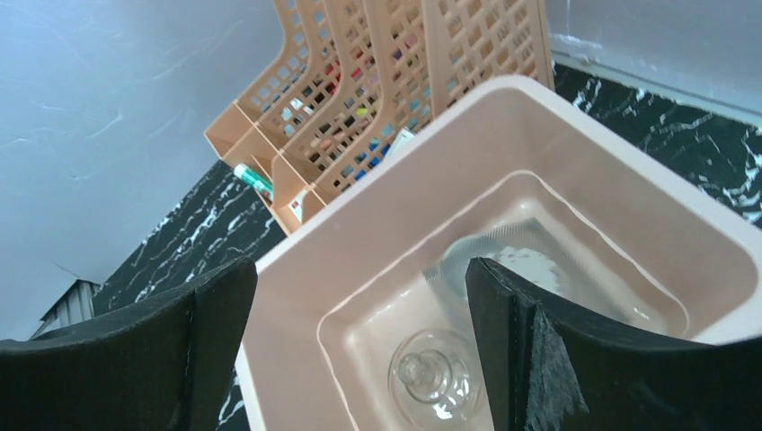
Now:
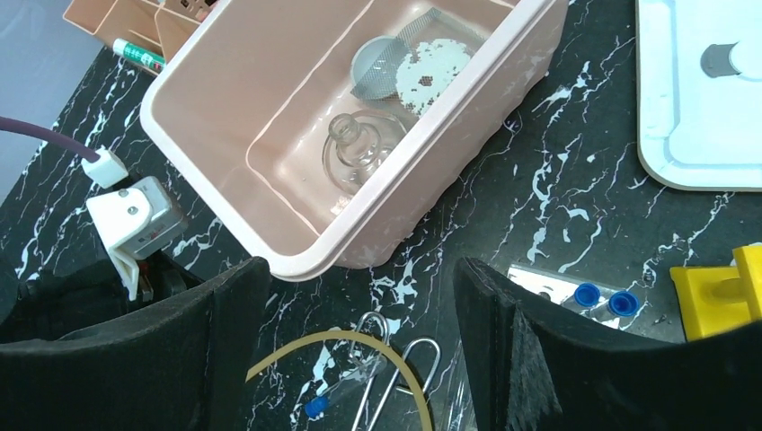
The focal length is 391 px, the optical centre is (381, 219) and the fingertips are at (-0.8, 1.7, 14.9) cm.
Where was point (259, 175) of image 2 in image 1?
[323, 349]
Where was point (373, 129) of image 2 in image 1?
[444, 360]
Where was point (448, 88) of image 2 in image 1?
out of view
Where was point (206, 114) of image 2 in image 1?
[287, 298]
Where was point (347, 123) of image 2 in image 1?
[415, 364]
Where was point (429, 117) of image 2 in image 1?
out of view
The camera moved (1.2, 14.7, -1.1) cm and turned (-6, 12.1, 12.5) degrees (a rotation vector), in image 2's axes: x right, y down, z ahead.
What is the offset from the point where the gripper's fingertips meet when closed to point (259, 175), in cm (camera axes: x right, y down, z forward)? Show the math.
Match in image 1: (323, 349)
Lens distortion: small
With the camera's turn undone = (323, 349) rotated by (6, -12.1, -12.5) degrees = (265, 329)
Parallax in y = 329 - 175 = 154 px
Pixels from centre = 329 - 219 = 110 px
Depth = (focal length * move down - pixels from centre * move ahead) / parallax = (391 * 14.7 - 110 * (-1.1)) / 154 = (5747.7 - (-121)) / 154 = 5868.7 / 154 = 38.1 cm
Right of the camera = (x - centre x) * depth / focal length = (259 - 381) * 38.1 / 391 = -11.9 cm
Down from the camera = (y - centre y) * depth / focal length = (175 - 219) * 38.1 / 391 = -4.3 cm
From the fingertips = (right, down, depth) - fingertips = (-11.9, -4.3, 38.1) - (-0.8, 1.7, 14.9) = (-11.1, -6.0, 23.2) cm
Would the fingertips close on that exact spot? no
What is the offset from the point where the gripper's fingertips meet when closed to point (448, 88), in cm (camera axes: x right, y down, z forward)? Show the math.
Match in image 1: out of view, so can't triangulate
Depth by eye ~ 21.1 cm
Right of the camera = (x - centre x) * depth / focal length = (448 - 381) * 21.1 / 391 = 3.6 cm
Down from the camera = (y - centre y) * depth / focal length = (88 - 219) * 21.1 / 391 = -7.1 cm
From the fingertips = (right, down, depth) - fingertips = (3.6, -7.1, 21.1) - (-0.8, 1.7, 14.9) = (4.4, -8.8, 6.2) cm
Would the fingertips close on that exact spot? no
